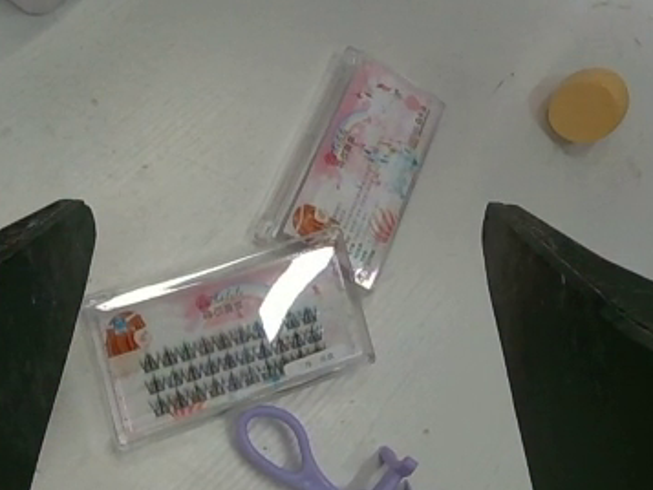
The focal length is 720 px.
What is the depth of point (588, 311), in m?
0.093
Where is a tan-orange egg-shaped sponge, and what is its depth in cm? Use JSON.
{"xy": [589, 103], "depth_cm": 41.2}
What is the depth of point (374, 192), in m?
0.360
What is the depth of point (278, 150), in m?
0.363
